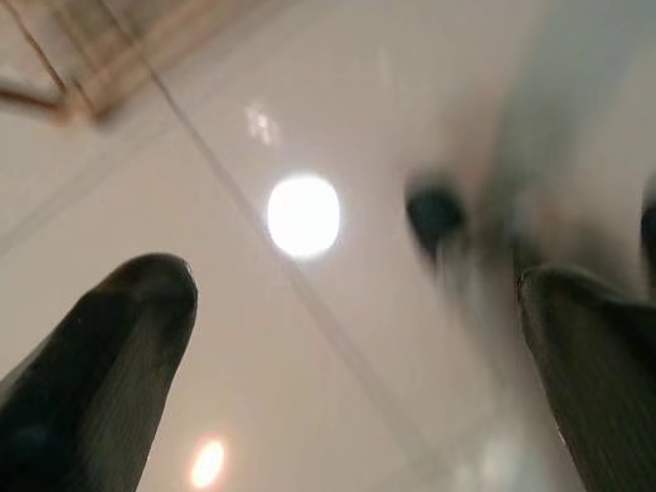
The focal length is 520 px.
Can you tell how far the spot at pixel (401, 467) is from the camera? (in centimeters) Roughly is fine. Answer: 77 cm.
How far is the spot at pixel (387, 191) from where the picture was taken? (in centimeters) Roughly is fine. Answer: 69 cm.
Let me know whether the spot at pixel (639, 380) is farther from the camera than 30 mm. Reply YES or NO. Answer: YES.
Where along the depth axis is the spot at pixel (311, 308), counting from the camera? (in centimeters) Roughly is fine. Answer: 73 cm.
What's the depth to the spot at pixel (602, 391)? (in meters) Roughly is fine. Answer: 0.08 m.
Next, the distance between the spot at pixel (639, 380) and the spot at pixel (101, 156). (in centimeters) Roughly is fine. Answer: 75 cm.
